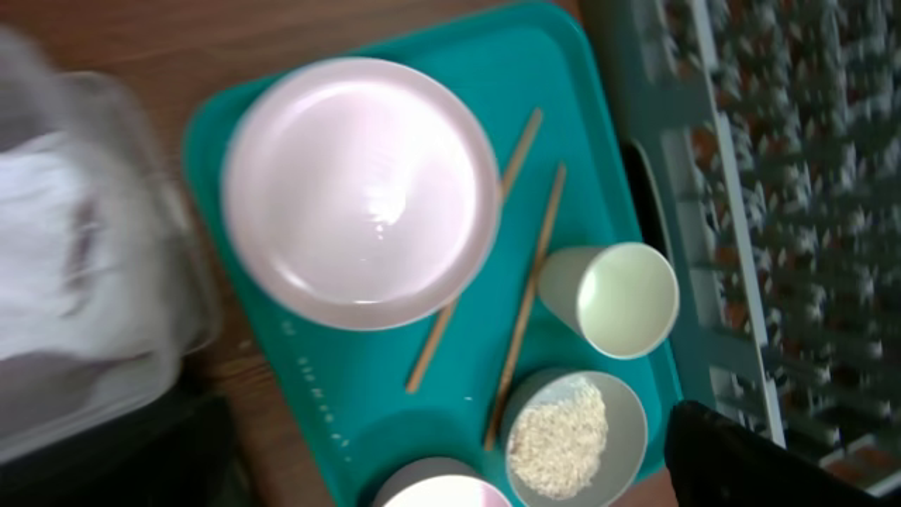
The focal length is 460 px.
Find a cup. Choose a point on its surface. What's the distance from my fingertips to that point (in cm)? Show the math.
Where the fingertips would meet: pixel (447, 417), depth ≈ 9.5 cm
Cup: pixel (608, 286), depth ≈ 30.5 cm
Forward = object depth - fingertip depth = 30.5 - 9.5 = 21.0 cm
Right of the fingertips ≈ 10.5 cm
Down from the fingertips ≈ -1.3 cm
Distance = √(forward² + right² + down²) = √(21.0² + 10.5² + (-1.3)²) = 23.5 cm
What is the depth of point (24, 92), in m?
0.27
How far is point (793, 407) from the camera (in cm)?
44.0
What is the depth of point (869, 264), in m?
0.44
